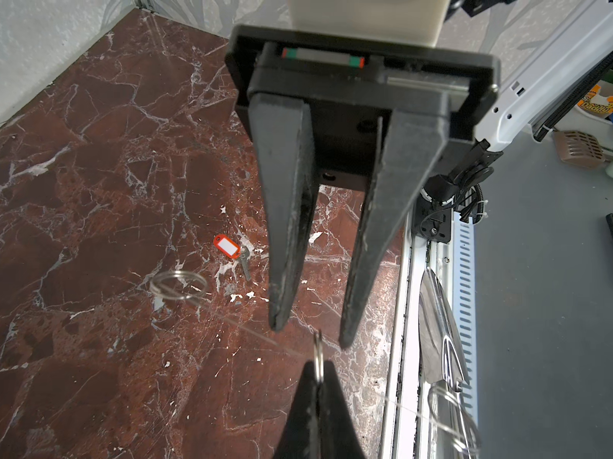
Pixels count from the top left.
Checking: how far is point column 443, row 410 from my camera right now in mm?
=> 343
Checking: how far is point column 19, row 112 from point column 588, row 178 in mm?
=> 1160
How far away from the viewer does point column 19, row 112 sit in mm?
=> 479
which one is more distant point column 261, row 132 or point column 588, row 178
=> point column 588, row 178
Depth reading at point column 544, row 368 in mm?
=> 380
Please tell me the depth of point column 172, row 210 as seen from the camera. In mm, please.
=> 431
How far does point column 245, row 223 lie from the point of view of this shot in mm?
=> 434
How far from point column 245, row 223 is point column 544, row 368 in mm?
=> 518
